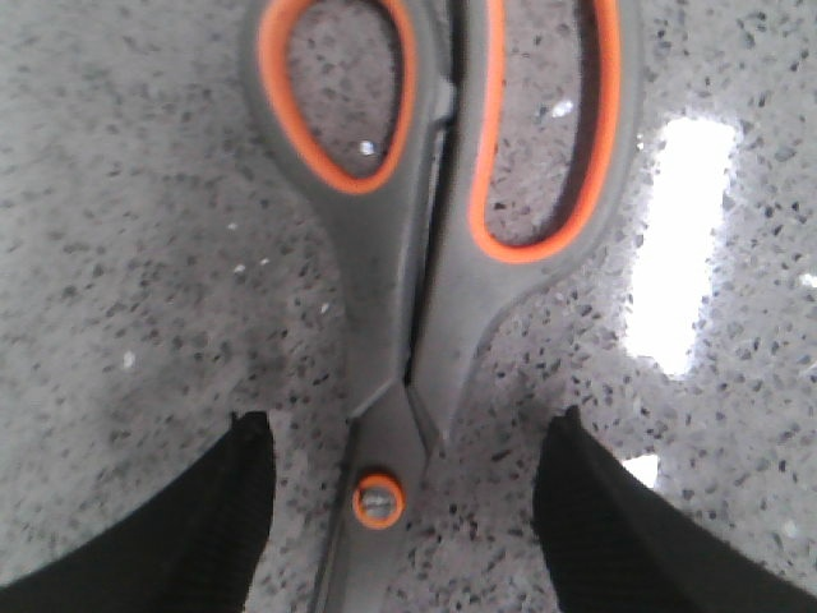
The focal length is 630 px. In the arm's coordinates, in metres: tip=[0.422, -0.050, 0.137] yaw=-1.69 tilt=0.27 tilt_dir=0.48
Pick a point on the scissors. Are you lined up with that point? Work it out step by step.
Scissors: at (409, 295)
Spot straight below the gripper: (413, 441)
Gap right in the image ≈ -0.002 m
Gap up in the image ≈ 0.029 m
Image right, in the arm's axes = (cos(yaw), sin(yaw)) = (cos(-1.69), sin(-1.69)) = (-0.119, -0.993)
Image up, in the arm's axes = (-sin(yaw), cos(yaw)) = (0.993, -0.119)
Move = gap right · image right + gap up · image up = -0.002 · (-0.119, -0.993) + 0.029 · (0.993, -0.119) = (0.029, -0.001) m
Goal = tip + move = (0.422, -0.050) + (0.029, -0.001) = (0.451, -0.051) m
Distance to move = √(0.029² + (-0.001)²) = 0.029 m
Lined up (within 0.02 m)? 0.029 ≥ 0.02, so no
